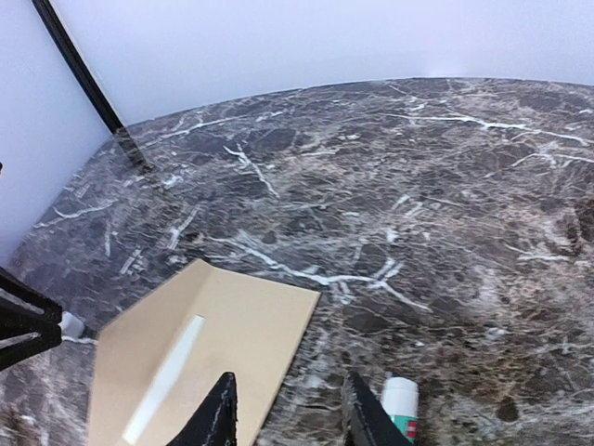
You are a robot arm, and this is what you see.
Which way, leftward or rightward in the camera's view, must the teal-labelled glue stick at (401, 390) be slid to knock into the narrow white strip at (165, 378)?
leftward

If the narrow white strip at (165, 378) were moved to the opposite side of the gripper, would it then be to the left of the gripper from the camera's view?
no

